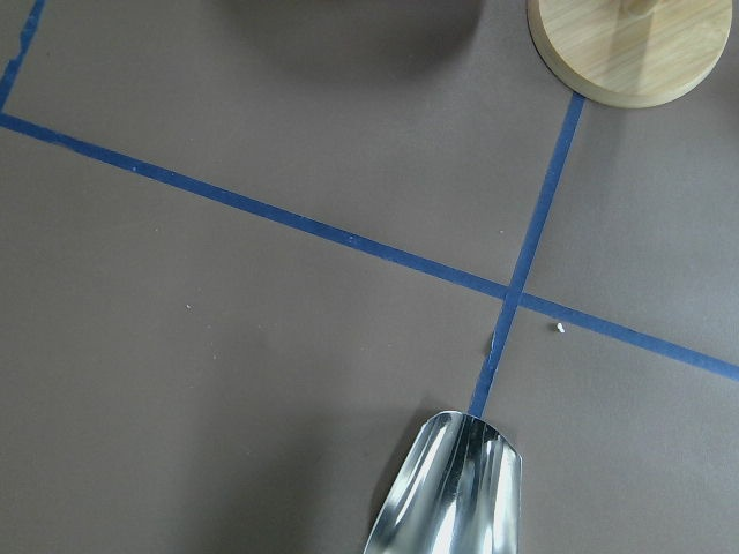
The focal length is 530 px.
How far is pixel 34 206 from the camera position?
1.249 feet

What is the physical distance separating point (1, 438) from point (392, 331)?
10.96 inches

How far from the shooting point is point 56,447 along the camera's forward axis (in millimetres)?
365

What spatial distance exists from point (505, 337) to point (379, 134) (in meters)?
0.173

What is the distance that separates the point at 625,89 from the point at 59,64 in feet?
1.355

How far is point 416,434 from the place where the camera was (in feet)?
1.218

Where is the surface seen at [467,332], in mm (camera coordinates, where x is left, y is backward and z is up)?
(-68, -378, -41)

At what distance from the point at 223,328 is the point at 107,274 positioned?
91 mm

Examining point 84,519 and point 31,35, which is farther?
point 31,35

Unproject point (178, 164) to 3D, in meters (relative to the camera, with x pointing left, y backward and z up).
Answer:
(0.139, -0.386, 0.080)

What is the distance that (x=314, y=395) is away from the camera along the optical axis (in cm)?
37.2

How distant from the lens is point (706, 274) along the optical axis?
386 millimetres

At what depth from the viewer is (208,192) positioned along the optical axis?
15.12 inches

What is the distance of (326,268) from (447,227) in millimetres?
92

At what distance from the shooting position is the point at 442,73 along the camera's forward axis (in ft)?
1.298

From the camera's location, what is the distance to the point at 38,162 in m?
0.384

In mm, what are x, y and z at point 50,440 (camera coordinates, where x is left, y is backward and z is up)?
(220, -366, -114)

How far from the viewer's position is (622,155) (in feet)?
1.288

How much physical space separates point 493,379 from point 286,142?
0.225 metres
